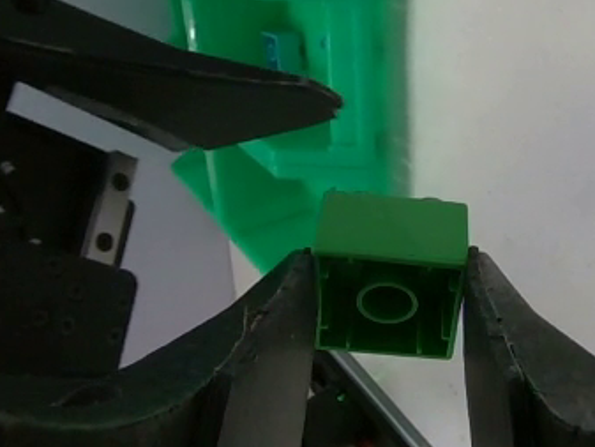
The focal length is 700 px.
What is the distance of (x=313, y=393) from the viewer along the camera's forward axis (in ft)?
2.36

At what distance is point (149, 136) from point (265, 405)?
131 millimetres

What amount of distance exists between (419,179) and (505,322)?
37.0cm

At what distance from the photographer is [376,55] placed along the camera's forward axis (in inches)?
17.17

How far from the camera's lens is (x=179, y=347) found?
9.7 centimetres

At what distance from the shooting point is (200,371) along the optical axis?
3.43 inches

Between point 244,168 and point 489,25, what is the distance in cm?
30.7

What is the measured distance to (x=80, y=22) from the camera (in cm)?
18.1

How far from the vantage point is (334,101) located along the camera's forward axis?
176mm

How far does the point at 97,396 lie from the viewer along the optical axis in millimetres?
78

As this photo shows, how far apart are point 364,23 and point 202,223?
1.638ft

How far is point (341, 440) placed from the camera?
25.90 inches

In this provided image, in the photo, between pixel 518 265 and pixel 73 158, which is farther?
pixel 518 265

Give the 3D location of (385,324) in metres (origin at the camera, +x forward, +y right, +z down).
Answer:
(0.154, 0.020, 0.022)

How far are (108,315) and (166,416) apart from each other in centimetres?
15.4

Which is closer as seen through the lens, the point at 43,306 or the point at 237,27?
the point at 43,306

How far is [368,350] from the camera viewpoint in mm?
159

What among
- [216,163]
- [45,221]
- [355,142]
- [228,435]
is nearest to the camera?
[228,435]

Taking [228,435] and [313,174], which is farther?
[313,174]

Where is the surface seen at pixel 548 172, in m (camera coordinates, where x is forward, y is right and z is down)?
(0.346, 0.130, -0.026)

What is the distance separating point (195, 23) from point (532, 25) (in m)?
0.30

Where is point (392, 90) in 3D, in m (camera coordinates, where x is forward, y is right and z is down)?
(0.458, 0.064, -0.089)

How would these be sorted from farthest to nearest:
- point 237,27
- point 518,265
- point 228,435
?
point 237,27
point 518,265
point 228,435
